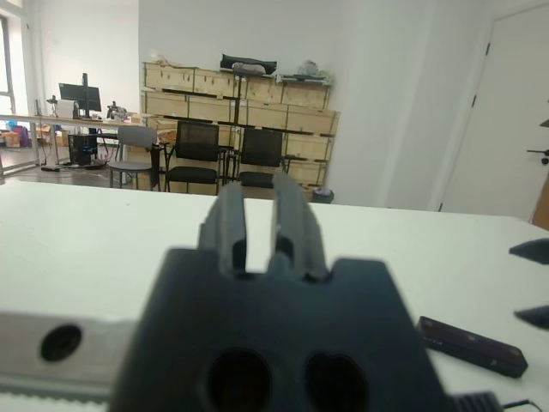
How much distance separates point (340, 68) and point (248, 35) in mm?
1048

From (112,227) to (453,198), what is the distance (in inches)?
110.65

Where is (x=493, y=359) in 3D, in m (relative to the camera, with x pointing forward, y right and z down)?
(0.215, 0.206, 0.134)

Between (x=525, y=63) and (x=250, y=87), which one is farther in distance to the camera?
(x=250, y=87)

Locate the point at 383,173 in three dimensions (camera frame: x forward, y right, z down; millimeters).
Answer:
(2660, 1298, -353)

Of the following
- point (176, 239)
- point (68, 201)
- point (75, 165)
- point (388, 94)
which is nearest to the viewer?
point (176, 239)

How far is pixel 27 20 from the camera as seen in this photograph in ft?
9.926

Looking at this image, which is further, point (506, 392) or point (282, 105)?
point (282, 105)

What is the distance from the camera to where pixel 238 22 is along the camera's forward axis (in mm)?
2697

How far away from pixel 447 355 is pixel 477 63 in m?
2.940

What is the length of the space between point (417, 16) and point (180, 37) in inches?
91.26

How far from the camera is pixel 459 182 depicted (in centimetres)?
228.9

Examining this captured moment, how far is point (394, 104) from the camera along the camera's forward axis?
2.462 metres

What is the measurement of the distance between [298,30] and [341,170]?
5.195 ft

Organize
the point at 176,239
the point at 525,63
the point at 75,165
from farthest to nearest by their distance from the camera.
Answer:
the point at 75,165, the point at 525,63, the point at 176,239

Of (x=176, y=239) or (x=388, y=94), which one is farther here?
(x=388, y=94)

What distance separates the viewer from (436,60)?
2.245 m

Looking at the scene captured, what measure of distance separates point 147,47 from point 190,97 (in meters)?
0.839

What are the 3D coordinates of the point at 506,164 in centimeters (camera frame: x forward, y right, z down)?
(185.0, 184.2, -32.1)

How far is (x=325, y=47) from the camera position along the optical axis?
9.093ft

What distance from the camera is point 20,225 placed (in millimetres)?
411

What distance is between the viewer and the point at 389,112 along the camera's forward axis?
8.173 feet

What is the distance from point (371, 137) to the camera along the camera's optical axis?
2.606 meters
